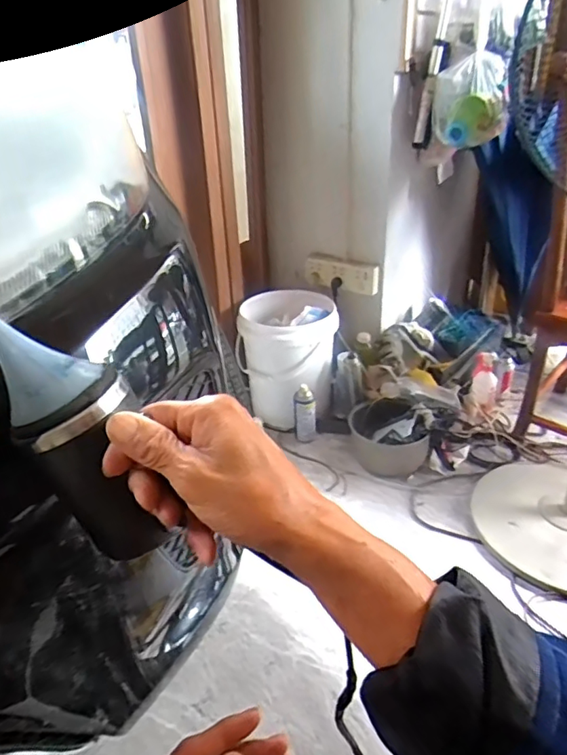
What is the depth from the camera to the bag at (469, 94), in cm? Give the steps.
Edges: (475, 50), (474, 147)
Actual size across the view ≈ 24.2 cm
Size in pixels = √((475 − 474)² + (147 − 50)²) = 97 px
Focal length ≈ 550 px
Depth = focal length × actual size ÷ size in pixels = 550 × 24.2 ÷ 97 = 137.2 cm
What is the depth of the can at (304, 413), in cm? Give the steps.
Edges: (304, 383), (306, 442)
Actual size across the view ≈ 17.6 cm
Size in pixels = √((306 − 304)² + (442 − 383)²) = 59 px
Depth = focal length × actual size ÷ size in pixels = 550 × 17.6 ÷ 59 = 164.1 cm
